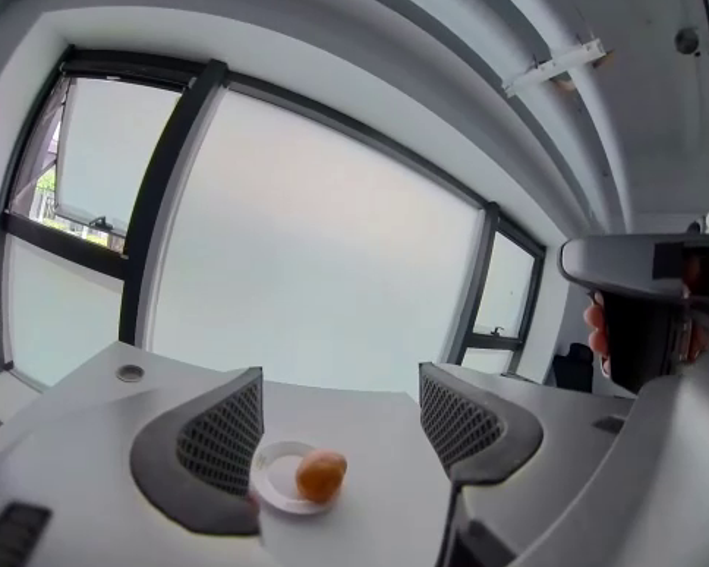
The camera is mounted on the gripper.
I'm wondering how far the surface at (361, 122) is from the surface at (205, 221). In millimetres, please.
Best guess: 771mm.
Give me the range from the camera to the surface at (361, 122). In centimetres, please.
That's 81.6cm.
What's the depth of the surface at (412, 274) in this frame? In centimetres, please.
That's 114.4cm.
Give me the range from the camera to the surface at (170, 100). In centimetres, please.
Depth: 53.3cm.
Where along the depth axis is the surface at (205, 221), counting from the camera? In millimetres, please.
Looks like 714mm.
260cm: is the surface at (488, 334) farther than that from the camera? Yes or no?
no
